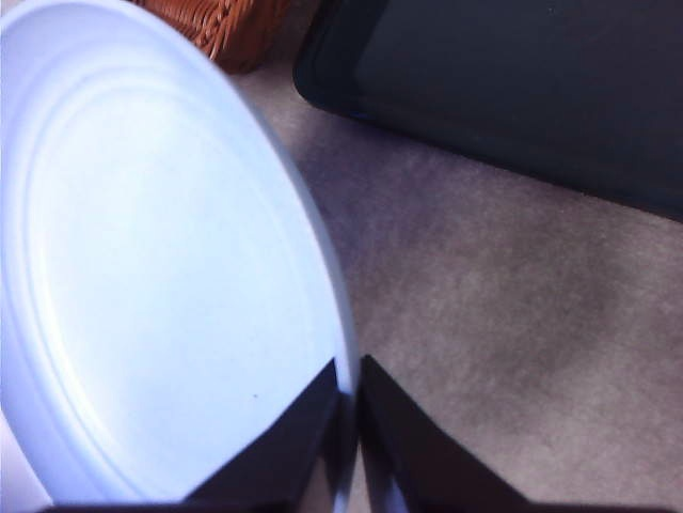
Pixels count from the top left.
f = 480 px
How far is point (321, 79) away from point (296, 39)? I need it in cm.

4.3

In this picture, how far from the camera is point (289, 189)? I need it in cm.

9.9

Distance between point (581, 258) and point (289, 189) please
I need it in cm.

16.2

Could you estimate how far point (535, 24) is from the camera? I need it in cm.

23.7

